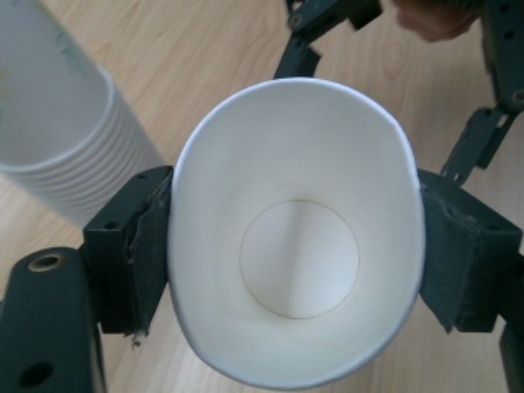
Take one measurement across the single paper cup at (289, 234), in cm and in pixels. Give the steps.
True size: about 6.4 cm
Endpoints: (169, 234), (423, 234)
Size in pixels = 423 - 169 = 254 px
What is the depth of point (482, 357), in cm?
18.7
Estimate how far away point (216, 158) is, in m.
0.101
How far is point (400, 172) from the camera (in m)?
0.093
